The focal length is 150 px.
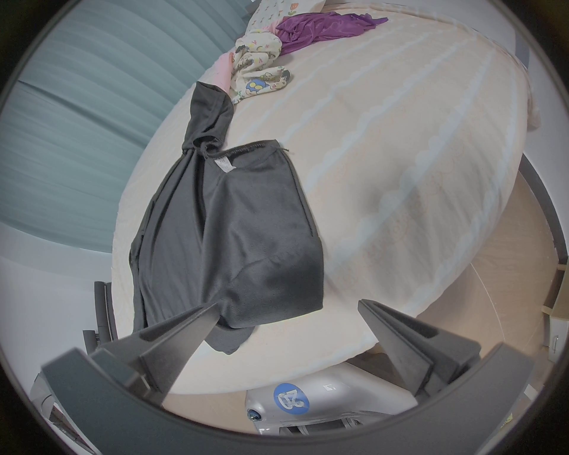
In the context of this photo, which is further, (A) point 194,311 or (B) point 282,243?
(B) point 282,243

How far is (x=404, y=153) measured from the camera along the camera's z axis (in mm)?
116

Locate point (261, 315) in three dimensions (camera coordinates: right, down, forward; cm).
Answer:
(-2.0, 8.0, 12.8)

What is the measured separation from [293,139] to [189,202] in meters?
0.208

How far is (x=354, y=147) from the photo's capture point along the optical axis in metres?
0.141

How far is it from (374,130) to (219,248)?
0.737ft

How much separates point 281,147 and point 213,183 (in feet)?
0.389

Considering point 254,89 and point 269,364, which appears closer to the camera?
point 269,364

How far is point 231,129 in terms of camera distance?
0.831ft

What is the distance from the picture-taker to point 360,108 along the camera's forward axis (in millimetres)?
147

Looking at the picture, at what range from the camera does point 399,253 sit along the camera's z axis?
107 millimetres

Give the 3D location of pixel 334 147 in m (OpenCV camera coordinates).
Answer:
(0.056, -0.089, 0.153)

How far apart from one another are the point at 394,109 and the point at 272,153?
0.159m

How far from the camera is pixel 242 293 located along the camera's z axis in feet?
0.470

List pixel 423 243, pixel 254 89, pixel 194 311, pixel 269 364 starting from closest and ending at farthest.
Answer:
pixel 194 311, pixel 423 243, pixel 269 364, pixel 254 89

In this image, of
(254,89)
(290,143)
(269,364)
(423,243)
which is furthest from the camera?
(254,89)

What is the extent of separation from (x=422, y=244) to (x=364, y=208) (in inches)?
2.33

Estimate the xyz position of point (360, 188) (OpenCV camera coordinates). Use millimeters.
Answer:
(71, -36, 131)

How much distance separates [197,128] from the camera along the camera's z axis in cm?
27.1

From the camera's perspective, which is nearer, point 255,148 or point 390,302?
point 390,302

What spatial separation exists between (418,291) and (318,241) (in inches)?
3.86

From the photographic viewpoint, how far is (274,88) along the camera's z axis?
221 millimetres

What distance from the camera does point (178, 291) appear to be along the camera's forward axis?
0.720 ft
